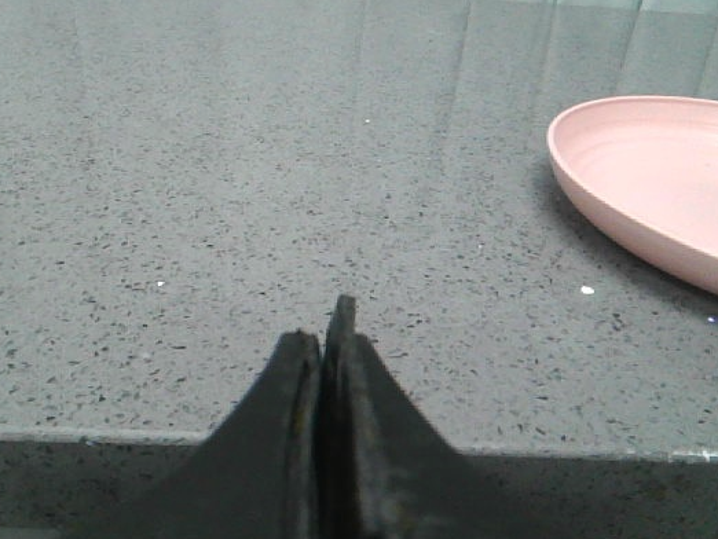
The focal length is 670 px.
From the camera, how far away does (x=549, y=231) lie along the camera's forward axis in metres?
0.297

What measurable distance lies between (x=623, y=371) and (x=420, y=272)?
78mm

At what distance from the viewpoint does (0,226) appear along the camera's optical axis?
0.261m

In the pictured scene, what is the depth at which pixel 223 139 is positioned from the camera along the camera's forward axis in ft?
1.149

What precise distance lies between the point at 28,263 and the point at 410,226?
5.97 inches

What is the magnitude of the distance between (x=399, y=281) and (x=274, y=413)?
169mm

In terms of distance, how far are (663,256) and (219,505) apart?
228 mm

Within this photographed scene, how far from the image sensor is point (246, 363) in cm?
21.0

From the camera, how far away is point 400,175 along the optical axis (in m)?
0.333

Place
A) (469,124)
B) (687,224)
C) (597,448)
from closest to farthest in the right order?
(597,448) < (687,224) < (469,124)

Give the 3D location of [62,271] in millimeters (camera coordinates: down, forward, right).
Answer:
(1, 240, -107)

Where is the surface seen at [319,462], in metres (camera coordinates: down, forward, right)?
(0.029, 0.106, -0.006)

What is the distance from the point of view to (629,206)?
31.6 cm

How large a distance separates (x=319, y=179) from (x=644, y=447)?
7.23 inches

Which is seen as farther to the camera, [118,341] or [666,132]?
[666,132]

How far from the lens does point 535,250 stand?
28.2cm

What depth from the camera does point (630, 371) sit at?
22.4 cm

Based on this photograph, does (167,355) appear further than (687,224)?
No

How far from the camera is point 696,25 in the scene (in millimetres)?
700

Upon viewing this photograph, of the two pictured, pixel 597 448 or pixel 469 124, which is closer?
pixel 597 448

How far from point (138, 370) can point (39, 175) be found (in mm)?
144

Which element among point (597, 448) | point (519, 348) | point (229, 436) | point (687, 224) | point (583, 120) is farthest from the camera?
point (583, 120)

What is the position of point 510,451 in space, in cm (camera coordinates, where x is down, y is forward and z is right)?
(5.0, 19.1, 4.1)
